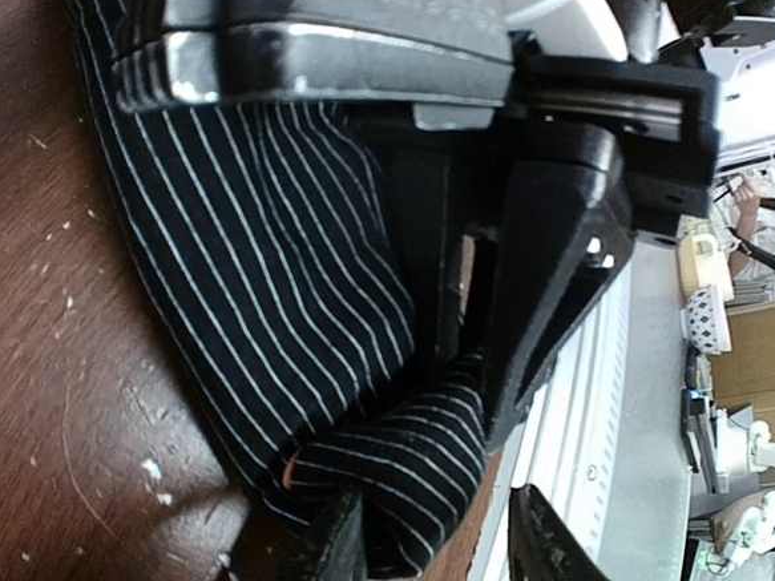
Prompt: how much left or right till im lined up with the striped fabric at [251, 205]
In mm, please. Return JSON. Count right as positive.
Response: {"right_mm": -46}

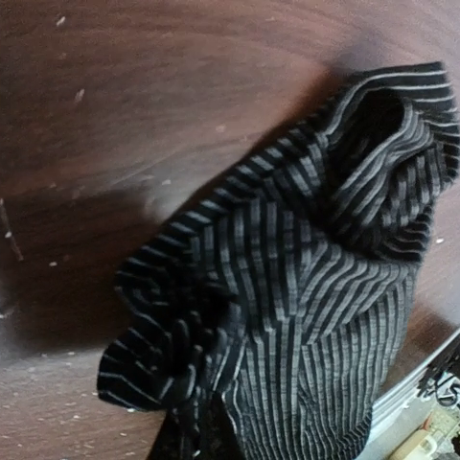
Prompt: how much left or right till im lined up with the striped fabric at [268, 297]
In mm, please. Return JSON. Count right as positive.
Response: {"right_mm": 22}

